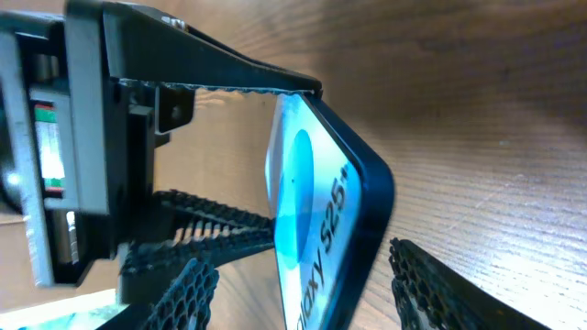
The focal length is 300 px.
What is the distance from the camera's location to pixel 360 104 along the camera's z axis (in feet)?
0.727

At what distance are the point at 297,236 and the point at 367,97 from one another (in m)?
0.143

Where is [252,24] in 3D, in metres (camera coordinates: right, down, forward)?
(-0.046, -0.167, 0.356)

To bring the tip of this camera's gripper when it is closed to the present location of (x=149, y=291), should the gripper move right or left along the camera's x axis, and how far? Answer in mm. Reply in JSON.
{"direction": "left", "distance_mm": 58}

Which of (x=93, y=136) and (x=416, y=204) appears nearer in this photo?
(x=93, y=136)

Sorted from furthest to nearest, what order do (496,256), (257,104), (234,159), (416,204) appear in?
(234,159)
(257,104)
(416,204)
(496,256)

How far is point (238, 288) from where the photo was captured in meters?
0.396

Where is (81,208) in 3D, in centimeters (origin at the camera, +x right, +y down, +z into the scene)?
(-7.0, 1.5, 9.9)

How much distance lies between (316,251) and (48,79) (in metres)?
0.092

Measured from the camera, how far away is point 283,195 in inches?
5.40

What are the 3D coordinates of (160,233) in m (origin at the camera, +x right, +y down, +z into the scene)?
(-0.064, 0.034, 0.146)

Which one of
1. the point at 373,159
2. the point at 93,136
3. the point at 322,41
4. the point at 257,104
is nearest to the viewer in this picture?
the point at 373,159

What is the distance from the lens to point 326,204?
0.079 m

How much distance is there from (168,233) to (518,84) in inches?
7.28

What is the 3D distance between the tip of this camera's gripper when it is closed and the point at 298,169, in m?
0.039

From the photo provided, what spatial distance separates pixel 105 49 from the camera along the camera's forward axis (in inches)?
3.27

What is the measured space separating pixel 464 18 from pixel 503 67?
3.6 centimetres

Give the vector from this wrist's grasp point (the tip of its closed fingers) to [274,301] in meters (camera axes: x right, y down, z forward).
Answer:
(-0.017, 0.115, 0.227)

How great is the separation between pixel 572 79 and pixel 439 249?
104 mm

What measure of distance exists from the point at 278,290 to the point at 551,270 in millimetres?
241

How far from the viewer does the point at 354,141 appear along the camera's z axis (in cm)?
7.7

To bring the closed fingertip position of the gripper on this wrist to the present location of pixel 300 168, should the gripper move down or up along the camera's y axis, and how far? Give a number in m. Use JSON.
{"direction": "up", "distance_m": 0.033}

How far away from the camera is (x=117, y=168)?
106 millimetres

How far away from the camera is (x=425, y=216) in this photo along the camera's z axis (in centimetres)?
18.1

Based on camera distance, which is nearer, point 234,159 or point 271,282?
point 271,282

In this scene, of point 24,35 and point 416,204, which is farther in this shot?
point 416,204

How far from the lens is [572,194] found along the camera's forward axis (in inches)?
4.96
